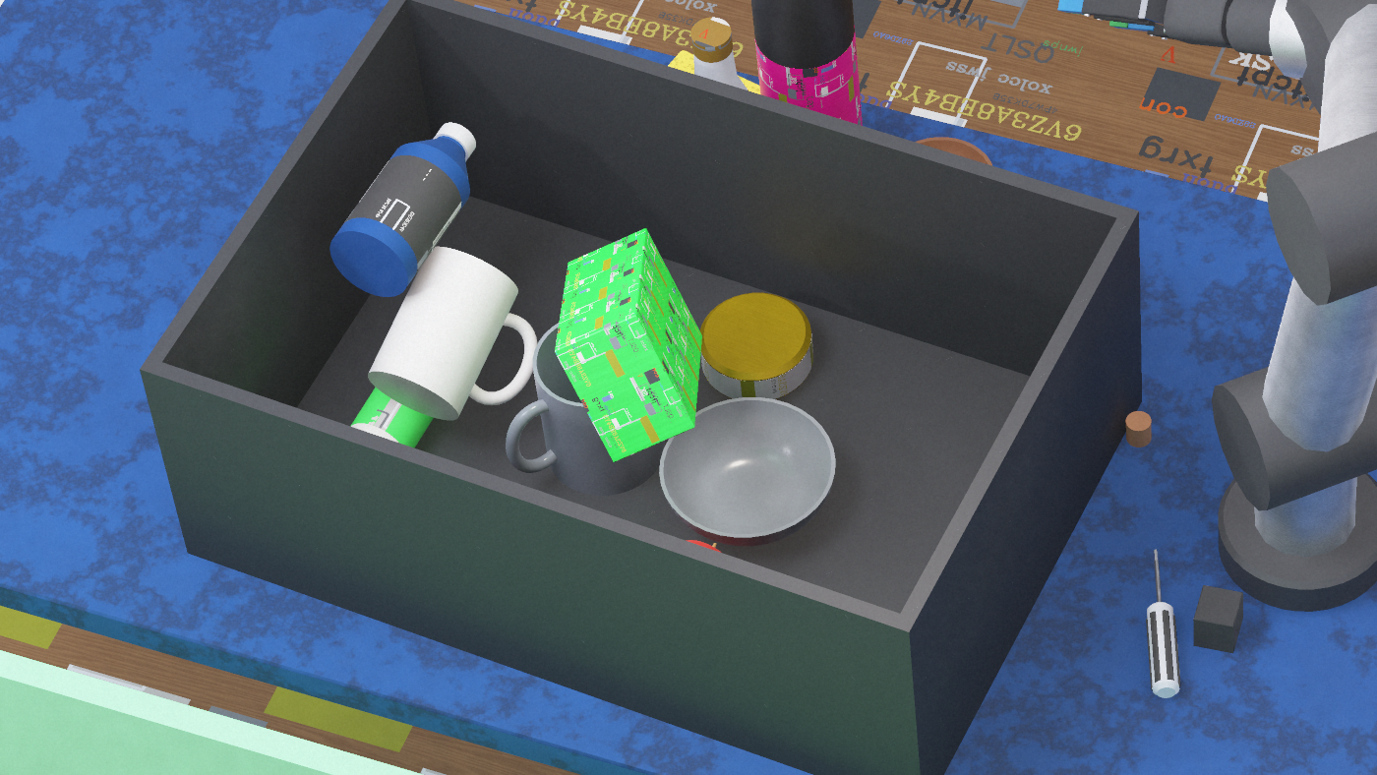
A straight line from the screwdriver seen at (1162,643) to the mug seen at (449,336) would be 0.57m long.
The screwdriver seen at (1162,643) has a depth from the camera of 3.69m.
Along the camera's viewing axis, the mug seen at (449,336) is 3.78m out.
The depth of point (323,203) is 3.84m.
